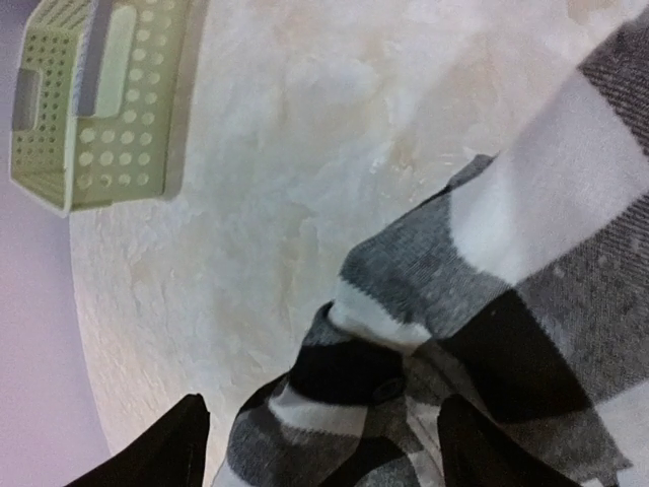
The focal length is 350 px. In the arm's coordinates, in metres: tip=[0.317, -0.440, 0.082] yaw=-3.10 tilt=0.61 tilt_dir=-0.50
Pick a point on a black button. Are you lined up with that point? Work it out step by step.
Black button: at (392, 388)
Going straight down, the gripper lands at: (333, 406)
Offset right in the image ≈ 0.012 m
Offset up in the image ≈ 0.001 m
Image right, in the arm's axes = (cos(yaw), sin(yaw)) = (cos(-3.10), sin(-3.10)) = (-0.999, -0.042)
Image up, in the arm's axes = (-sin(yaw), cos(yaw)) = (0.042, -0.999)
Move = offset right × image right + offset up × image up = 0.012 × (-0.999, -0.042) + 0.001 × (0.042, -0.999) = (-0.012, -0.002) m
Goal = tip + move = (0.317, -0.440) + (-0.012, -0.002) = (0.305, -0.442) m
Length of the move = √((-0.012)² + (-0.002)²) = 0.012 m
Lined up (within 0.02 m)? 0.012 < 0.02, so yes
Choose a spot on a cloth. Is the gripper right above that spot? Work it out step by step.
Cloth: at (501, 296)
Going straight down, the gripper lands at: (333, 406)
Offset right in the image ≈ 0.043 m
Offset up in the image ≈ 0.042 m
Image right, in the arm's axes = (cos(yaw), sin(yaw)) = (cos(-3.10), sin(-3.10)) = (-0.999, -0.042)
Image up, in the arm's axes = (-sin(yaw), cos(yaw)) = (0.042, -0.999)
Move = offset right × image right + offset up × image up = 0.043 × (-0.999, -0.042) + 0.042 × (0.042, -0.999) = (-0.041, -0.044) m
Goal = tip + move = (0.317, -0.440) + (-0.041, -0.044) = (0.276, -0.484) m
Length of the move = √((-0.041)² + (-0.044)²) = 0.060 m
Lined up (within 0.02 m)? 0.060 ≥ 0.02, so no
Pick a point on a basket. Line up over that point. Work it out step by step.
Basket: at (75, 161)
Going straight down, the gripper lands at: (333, 406)
Offset right in the image ≈ -0.171 m
Offset up in the image ≈ 0.087 m
Image right, in the arm's axes = (cos(yaw), sin(yaw)) = (cos(-3.10), sin(-3.10)) = (-0.999, -0.042)
Image up, in the arm's axes = (-sin(yaw), cos(yaw)) = (0.042, -0.999)
Move = offset right × image right + offset up × image up = -0.171 × (-0.999, -0.042) + 0.087 × (0.042, -0.999) = (0.174, -0.080) m
Goal = tip + move = (0.317, -0.440) + (0.174, -0.080) = (0.491, -0.520) m
Length of the move = √(0.174² + (-0.080)²) = 0.192 m
Lined up before moving (within 0.02 m)? 0.192 ≥ 0.02, so no
